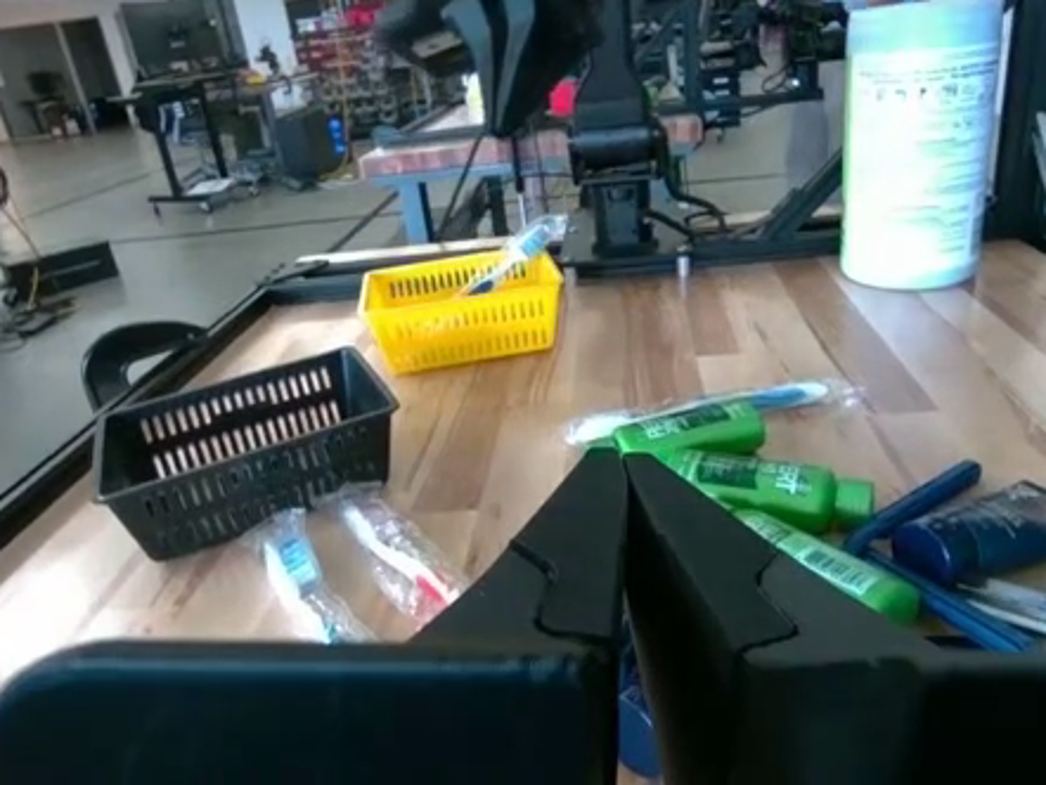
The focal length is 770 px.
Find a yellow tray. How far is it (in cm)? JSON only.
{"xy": [462, 310], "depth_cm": 56.9}
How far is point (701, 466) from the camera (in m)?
0.38
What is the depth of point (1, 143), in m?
4.73
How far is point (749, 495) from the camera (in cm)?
36.1
